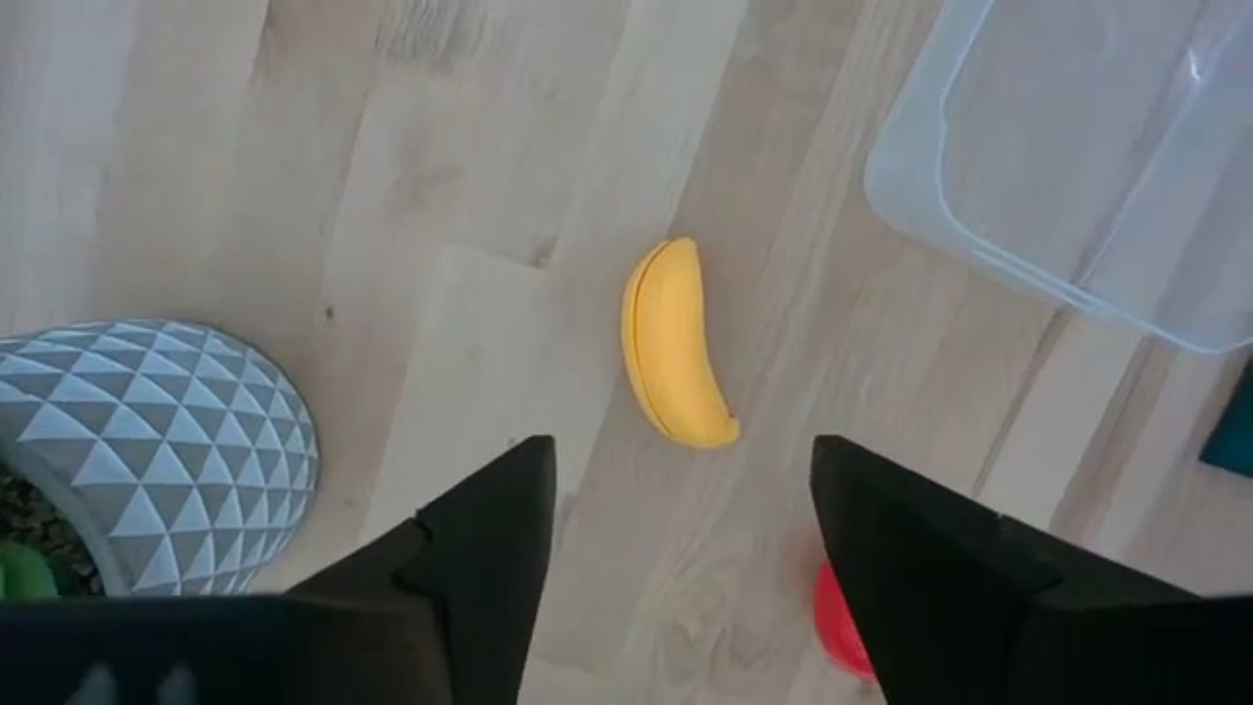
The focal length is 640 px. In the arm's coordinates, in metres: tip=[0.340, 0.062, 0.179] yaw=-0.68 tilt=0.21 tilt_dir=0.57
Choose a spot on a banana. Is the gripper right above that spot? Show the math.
Banana: pixel (662, 300)
Going straight down, the gripper lands at: (632, 348)
Gap right in the image ≈ 0.013 m
Gap up in the image ≈ 0.021 m
Image right, in the arm's axes = (cos(yaw), sin(yaw)) = (cos(-0.68), sin(-0.68)) = (0.778, -0.629)
Image up, in the arm's axes = (-sin(yaw), cos(yaw)) = (0.629, 0.778)
Move = gap right * image right + gap up * image up = 0.013 * (0.778, -0.629) + 0.021 * (0.629, 0.778) = (0.023, 0.008) m
Goal = tip + move = (0.340, 0.062) + (0.023, 0.008) = (0.363, 0.070) m
Distance to move = sqrt(0.023^2 + 0.008^2) = 0.024 m
Lined up (within 0.02 m)? 0.024 >= 0.02, so no
